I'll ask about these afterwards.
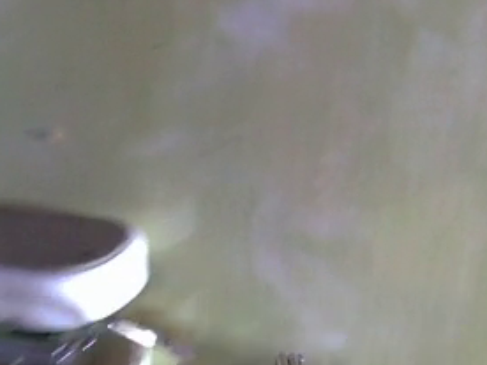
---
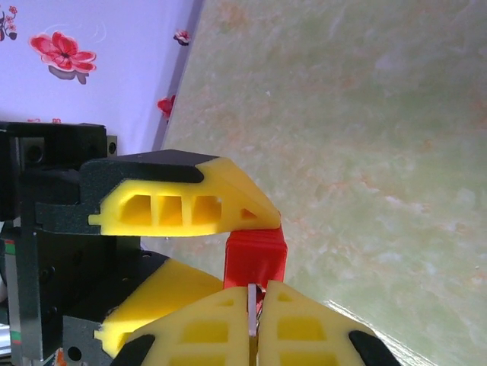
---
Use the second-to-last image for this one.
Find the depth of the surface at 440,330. 4.9 inches.
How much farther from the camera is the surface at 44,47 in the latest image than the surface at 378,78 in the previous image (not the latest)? 18.8 inches.
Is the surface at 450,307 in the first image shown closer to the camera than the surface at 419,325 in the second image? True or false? True.
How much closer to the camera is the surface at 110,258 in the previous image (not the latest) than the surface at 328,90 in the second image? 9.9 inches.
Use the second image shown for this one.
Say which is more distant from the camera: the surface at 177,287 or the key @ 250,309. The surface at 177,287.
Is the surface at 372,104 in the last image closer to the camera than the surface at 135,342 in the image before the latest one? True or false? False.
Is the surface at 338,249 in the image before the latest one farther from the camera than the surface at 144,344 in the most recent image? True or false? True.
